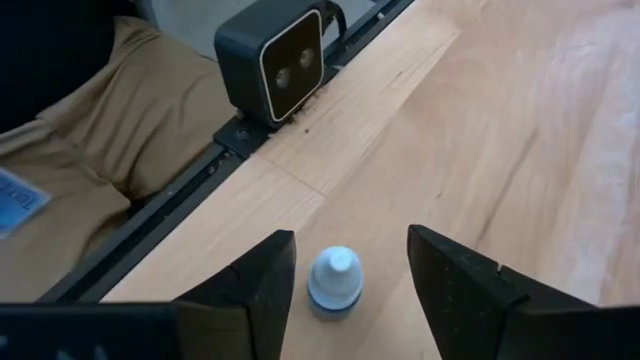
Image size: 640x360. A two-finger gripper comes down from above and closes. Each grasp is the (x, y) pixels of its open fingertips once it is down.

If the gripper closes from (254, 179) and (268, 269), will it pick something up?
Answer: No

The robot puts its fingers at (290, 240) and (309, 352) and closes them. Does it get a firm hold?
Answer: No

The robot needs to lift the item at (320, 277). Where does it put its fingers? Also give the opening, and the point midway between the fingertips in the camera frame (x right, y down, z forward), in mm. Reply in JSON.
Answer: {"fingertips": [[284, 269], [388, 299]], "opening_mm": 42, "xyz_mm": [6, 40, 127]}

